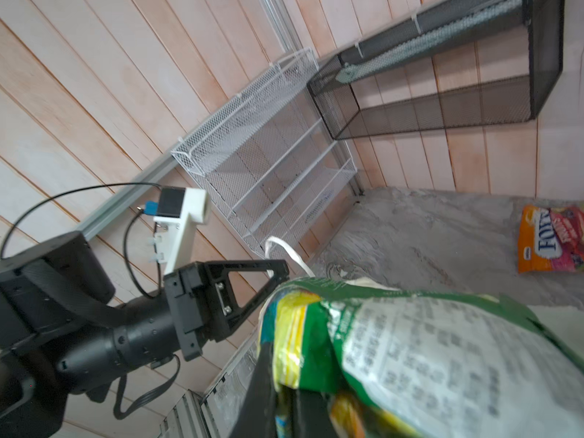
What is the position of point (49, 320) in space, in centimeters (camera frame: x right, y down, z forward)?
(-17.8, 7.0, 17.2)

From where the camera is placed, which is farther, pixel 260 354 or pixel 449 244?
pixel 449 244

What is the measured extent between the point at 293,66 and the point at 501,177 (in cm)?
50.5

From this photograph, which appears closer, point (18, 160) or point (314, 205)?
point (18, 160)

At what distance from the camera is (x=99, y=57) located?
416 millimetres

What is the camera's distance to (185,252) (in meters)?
0.23

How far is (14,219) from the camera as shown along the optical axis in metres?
0.39

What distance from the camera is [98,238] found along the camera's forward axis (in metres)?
0.46

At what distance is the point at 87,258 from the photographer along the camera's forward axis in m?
0.19

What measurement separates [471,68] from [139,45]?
1.978 feet

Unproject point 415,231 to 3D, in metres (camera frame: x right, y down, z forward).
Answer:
(0.290, 0.028, 0.589)

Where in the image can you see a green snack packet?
(441, 360)

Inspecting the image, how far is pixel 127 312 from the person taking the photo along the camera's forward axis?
0.20m

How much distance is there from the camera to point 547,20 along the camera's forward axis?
0.28 metres

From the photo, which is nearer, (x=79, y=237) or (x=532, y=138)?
(x=79, y=237)

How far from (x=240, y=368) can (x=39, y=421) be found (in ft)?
1.52

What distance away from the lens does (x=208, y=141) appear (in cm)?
48.5

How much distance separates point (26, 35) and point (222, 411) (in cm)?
74.0
